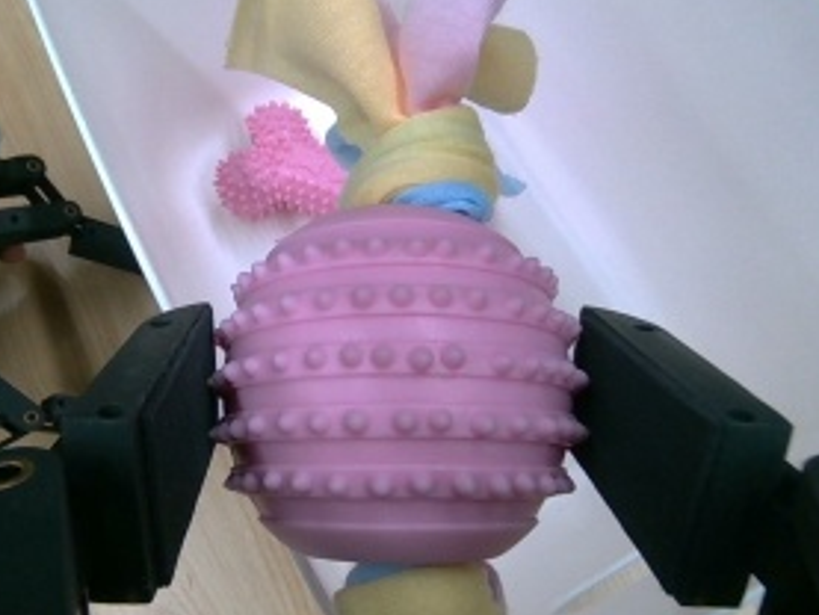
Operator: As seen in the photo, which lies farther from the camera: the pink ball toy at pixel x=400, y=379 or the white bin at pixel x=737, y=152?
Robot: white bin
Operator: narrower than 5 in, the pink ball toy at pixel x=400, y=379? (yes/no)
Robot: yes
